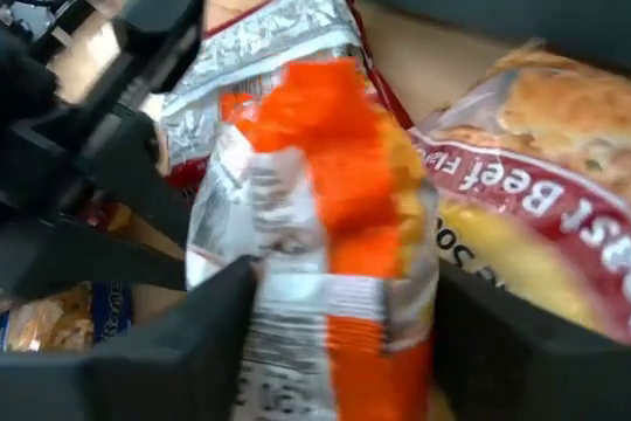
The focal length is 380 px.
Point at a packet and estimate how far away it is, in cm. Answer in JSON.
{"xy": [316, 199], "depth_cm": 8.2}
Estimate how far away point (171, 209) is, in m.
0.146
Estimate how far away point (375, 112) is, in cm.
8.5
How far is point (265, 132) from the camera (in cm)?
8.5
